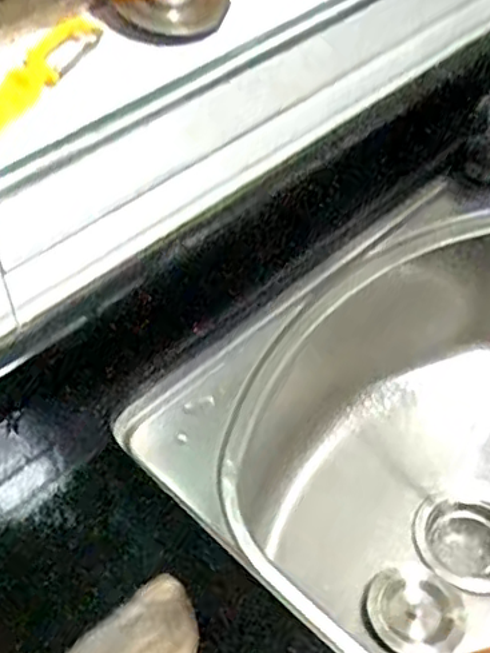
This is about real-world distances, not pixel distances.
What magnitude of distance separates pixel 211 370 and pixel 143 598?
19.9cm

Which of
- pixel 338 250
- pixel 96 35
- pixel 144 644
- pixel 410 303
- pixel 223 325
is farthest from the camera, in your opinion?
pixel 410 303

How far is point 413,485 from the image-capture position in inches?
28.96

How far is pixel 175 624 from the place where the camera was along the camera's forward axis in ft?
1.32

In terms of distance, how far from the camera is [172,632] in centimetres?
40.0

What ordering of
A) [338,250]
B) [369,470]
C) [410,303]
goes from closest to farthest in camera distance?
[338,250]
[369,470]
[410,303]

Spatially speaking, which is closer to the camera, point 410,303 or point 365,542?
point 365,542

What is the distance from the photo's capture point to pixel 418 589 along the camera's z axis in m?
0.65

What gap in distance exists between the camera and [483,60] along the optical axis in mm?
714

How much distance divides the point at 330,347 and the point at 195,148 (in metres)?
0.41

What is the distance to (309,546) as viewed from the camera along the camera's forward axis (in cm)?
68.4

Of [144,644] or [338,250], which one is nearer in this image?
[144,644]

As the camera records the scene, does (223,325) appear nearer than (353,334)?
Yes

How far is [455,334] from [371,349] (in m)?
0.11

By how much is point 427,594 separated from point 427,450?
0.15m

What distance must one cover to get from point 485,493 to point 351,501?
0.13m

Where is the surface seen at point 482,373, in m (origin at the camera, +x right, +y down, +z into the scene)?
(0.250, 0.051, 0.801)

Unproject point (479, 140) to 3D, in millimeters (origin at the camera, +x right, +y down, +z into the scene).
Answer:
(214, -167, 719)

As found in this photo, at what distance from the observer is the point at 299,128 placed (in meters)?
0.65

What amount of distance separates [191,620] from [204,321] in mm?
237

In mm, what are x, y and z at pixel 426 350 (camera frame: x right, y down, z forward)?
(218, 31, 915)

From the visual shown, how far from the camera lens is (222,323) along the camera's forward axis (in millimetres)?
581

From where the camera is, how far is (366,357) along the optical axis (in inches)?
37.55
